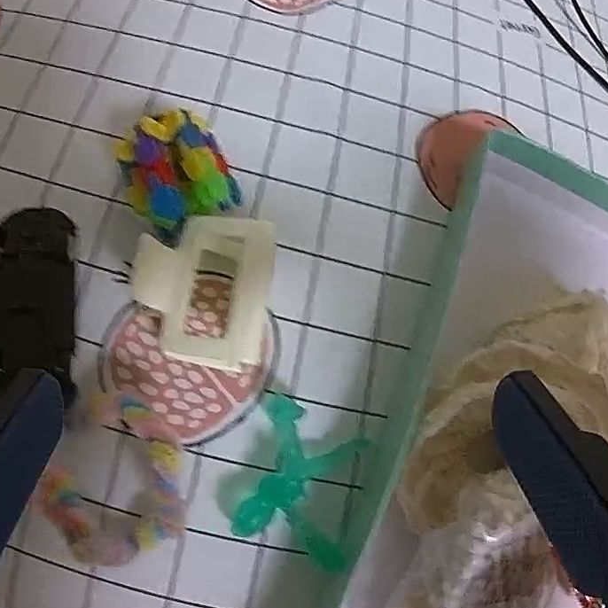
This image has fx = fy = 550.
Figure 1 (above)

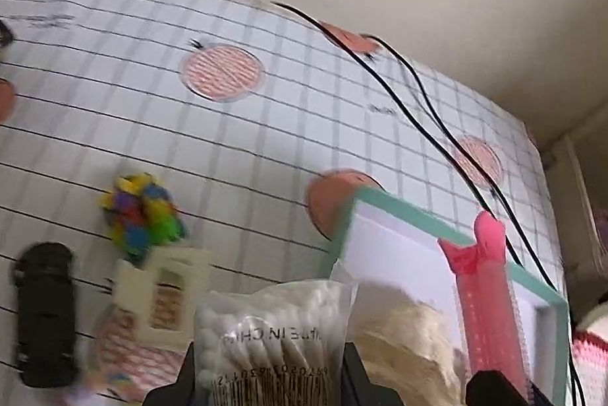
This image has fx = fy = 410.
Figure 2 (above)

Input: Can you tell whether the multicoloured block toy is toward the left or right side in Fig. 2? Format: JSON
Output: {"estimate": "left"}
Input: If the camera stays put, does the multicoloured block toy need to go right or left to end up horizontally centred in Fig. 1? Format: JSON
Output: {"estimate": "right"}
